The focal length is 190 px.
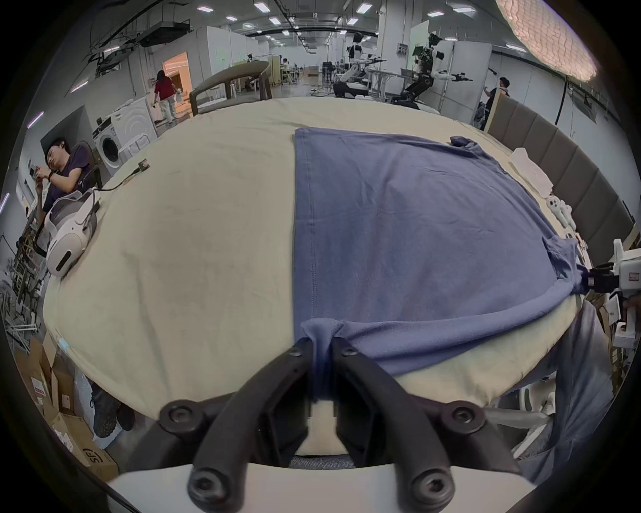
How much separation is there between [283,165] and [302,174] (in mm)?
46

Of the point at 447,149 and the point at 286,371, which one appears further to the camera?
the point at 447,149

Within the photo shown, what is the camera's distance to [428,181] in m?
0.271

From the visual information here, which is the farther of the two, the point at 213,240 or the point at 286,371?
the point at 213,240

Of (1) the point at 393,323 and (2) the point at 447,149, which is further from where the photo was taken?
(2) the point at 447,149

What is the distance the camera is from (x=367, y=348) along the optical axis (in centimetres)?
12.4

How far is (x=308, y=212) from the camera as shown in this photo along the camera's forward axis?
0.215m

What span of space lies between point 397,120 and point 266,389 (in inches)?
28.81

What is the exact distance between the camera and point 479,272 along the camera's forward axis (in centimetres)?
17.8

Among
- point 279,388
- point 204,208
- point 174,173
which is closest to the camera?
point 279,388

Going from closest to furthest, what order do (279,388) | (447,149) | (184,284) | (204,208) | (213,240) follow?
(279,388)
(184,284)
(213,240)
(204,208)
(447,149)

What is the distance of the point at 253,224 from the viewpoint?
20.1cm

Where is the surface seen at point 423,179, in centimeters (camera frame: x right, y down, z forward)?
(17.3, -13.1, 27.4)

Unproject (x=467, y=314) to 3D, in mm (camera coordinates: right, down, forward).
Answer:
(149, 58, 149)

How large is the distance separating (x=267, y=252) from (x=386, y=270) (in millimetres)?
117

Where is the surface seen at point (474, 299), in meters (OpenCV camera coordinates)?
(0.168, 0.046, 0.159)

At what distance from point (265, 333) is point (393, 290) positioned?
11.8cm

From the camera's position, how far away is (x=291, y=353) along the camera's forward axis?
89mm

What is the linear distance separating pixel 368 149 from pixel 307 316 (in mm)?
327

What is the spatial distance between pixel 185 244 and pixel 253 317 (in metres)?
0.127

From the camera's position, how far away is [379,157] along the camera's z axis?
304 mm

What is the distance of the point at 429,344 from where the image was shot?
123mm

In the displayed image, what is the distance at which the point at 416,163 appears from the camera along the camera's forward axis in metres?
0.308
